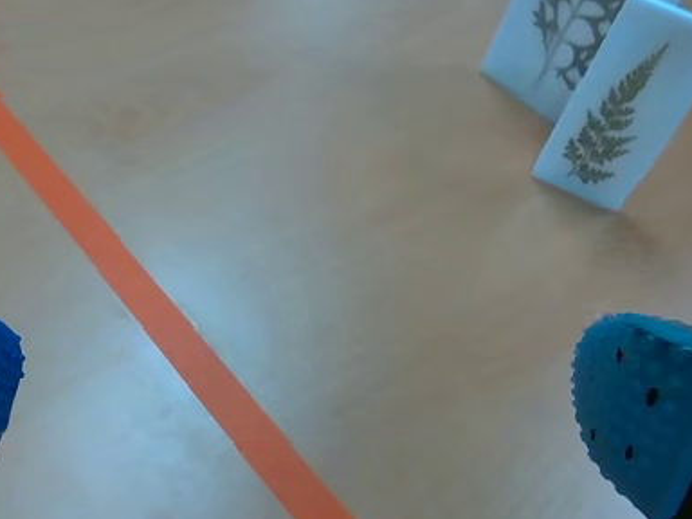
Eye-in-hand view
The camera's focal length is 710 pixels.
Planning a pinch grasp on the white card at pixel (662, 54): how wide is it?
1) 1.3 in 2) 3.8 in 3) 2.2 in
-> 3
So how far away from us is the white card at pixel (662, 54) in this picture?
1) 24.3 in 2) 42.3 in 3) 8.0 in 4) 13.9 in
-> 4
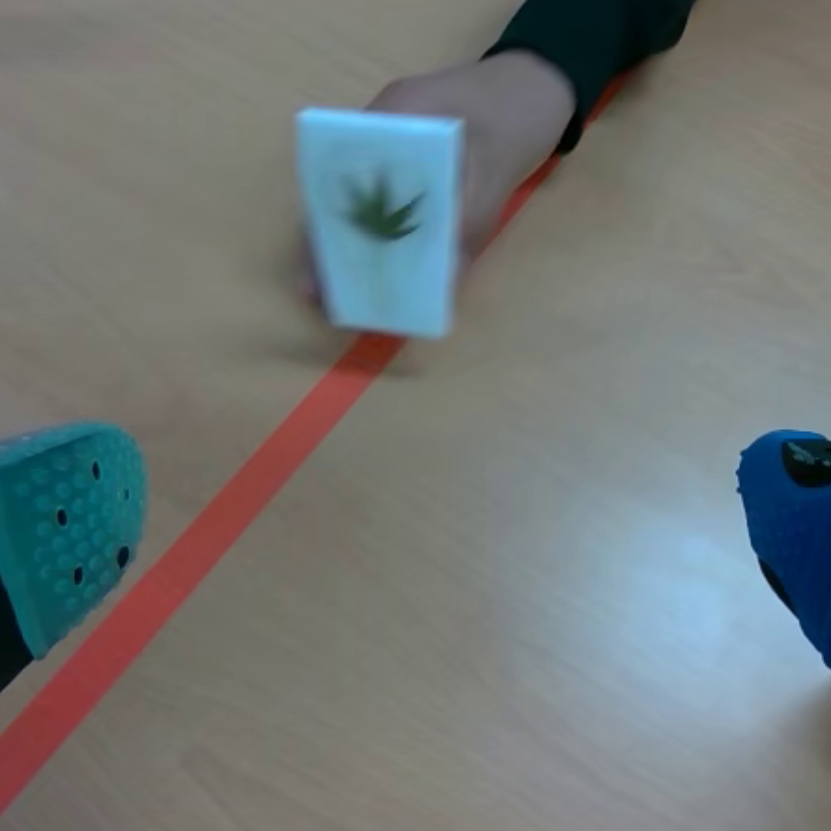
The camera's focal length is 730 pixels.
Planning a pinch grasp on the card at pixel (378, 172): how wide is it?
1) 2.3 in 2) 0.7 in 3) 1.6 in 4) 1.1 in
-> 1
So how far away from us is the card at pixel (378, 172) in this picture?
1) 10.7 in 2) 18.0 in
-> 1
